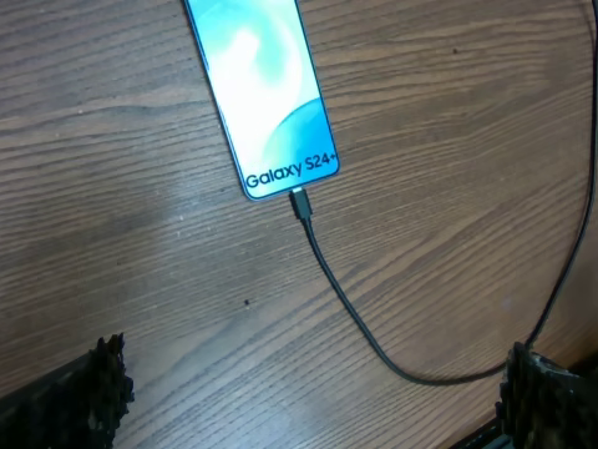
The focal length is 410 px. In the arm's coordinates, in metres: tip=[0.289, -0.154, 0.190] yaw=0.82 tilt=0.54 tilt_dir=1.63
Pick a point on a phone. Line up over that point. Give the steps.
Phone: pixel (248, 30)
Where the gripper would land: (204, 253)
Error right in the picture ≈ 0.029 m
Error up in the picture ≈ 0.151 m
Picture right, in the arm's axes = (cos(yaw), sin(yaw)) = (cos(0.82), sin(0.82)) = (0.682, 0.731)
Picture up, in the arm's axes = (-sin(yaw), cos(yaw)) = (-0.731, 0.682)
Move = error right × picture right + error up × picture up = 0.029 × (0.682, 0.731) + 0.151 × (-0.731, 0.682) = (-0.091, 0.124) m
Target = tip + move = (0.289, -0.154) + (-0.091, 0.124) = (0.198, -0.030) m
Distance to move = √((-0.091)² + 0.124²) = 0.154 m
Lined up already (within 0.02 m)? 0.154 ≥ 0.02, so no
